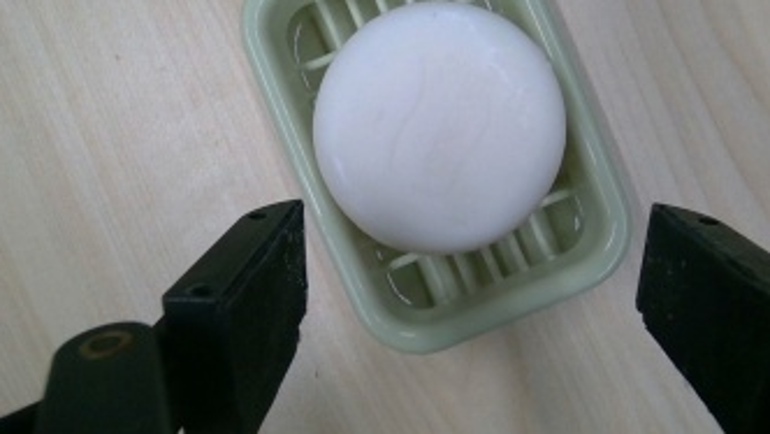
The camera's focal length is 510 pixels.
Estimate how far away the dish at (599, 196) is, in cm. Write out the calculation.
True size: about 8.6 cm
Opposite edges: (300, 182), (577, 64)
Size in pixels = sqrt((577 - 300)^2 + (182 - 64)^2) = 301 px
Depth = focal length * true size / size in pixels = 510 * 8.6 / 301 = 14.6 cm
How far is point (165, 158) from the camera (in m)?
0.18
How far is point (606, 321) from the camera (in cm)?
17.9
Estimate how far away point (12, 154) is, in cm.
17.9
